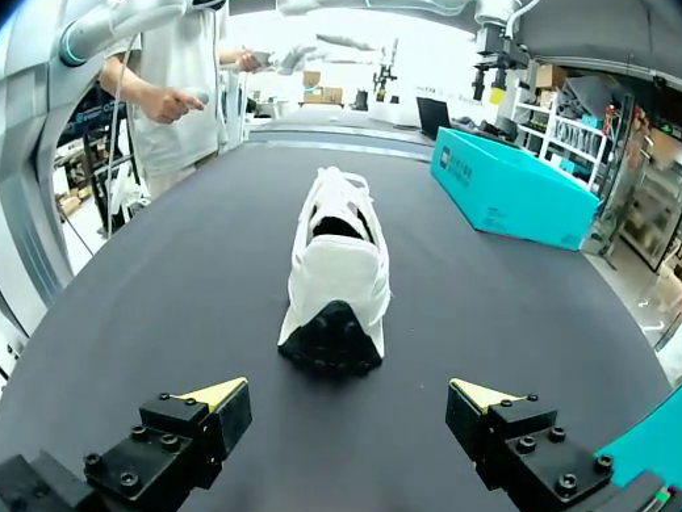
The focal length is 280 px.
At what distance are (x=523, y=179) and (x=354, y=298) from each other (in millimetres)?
416

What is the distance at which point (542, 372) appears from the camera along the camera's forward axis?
0.710 feet

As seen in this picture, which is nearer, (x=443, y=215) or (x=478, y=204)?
(x=478, y=204)

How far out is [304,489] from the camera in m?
0.134

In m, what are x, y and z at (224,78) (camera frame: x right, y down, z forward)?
(-0.894, -1.387, 1.662)

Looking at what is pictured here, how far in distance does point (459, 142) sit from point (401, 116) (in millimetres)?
1491

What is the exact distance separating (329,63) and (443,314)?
2.521m

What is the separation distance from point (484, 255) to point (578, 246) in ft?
1.069

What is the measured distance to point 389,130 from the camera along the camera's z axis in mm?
1445

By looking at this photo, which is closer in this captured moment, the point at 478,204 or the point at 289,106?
the point at 478,204

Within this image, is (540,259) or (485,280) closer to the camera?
(485,280)

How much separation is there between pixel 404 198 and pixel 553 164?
12.675ft

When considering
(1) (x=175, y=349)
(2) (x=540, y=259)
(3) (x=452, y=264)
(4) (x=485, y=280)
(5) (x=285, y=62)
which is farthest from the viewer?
(5) (x=285, y=62)

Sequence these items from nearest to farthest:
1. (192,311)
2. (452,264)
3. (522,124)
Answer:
(192,311) < (452,264) < (522,124)

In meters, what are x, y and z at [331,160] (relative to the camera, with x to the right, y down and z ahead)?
(-0.027, -0.270, 0.749)

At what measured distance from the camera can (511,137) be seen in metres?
3.485

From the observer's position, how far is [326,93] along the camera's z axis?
143.97 inches

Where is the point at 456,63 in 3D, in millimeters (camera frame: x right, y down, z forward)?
(1687, -2980, 3175)

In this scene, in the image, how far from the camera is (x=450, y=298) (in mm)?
306

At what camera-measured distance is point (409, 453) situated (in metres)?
0.159

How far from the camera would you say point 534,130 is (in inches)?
126.66

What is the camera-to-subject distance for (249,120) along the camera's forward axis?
97.37 inches

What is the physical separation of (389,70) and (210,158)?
123.2 cm
